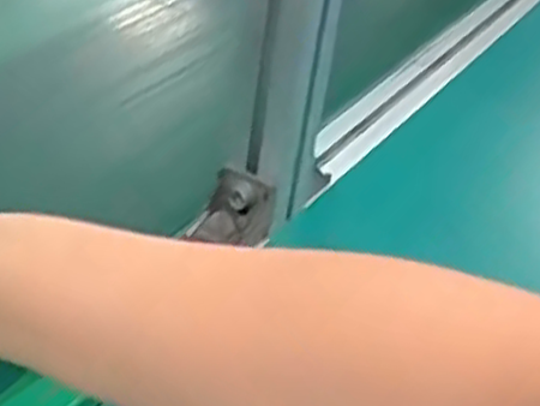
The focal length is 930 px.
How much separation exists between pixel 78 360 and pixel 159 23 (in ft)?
1.636

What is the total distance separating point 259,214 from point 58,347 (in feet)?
0.776

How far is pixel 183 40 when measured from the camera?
2.430ft

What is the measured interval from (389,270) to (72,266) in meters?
0.109

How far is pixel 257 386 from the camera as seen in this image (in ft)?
1.023

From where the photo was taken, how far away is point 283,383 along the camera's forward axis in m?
0.309

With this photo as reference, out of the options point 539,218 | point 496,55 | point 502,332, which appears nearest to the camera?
point 502,332

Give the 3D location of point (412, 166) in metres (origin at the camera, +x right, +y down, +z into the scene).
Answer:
(0.258, -0.067, 1.707)

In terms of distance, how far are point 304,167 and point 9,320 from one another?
0.869 feet

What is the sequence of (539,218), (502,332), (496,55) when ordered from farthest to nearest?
(539,218)
(496,55)
(502,332)

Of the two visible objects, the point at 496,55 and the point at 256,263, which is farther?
the point at 496,55

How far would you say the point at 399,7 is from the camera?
4.393 feet

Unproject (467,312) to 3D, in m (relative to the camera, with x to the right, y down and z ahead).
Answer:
(0.065, 0.036, 0.309)

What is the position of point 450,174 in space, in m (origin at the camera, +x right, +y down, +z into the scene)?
(0.319, -0.050, 1.663)

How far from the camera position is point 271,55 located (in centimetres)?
50.6

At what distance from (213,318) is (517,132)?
122.4 centimetres

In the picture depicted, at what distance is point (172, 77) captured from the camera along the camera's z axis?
74.5 cm

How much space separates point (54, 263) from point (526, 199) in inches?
53.72

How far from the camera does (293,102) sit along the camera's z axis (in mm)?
522

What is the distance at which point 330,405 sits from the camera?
0.307 metres

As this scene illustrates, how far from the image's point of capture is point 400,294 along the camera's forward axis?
1.020 ft

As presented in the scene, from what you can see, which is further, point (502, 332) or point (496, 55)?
point (496, 55)
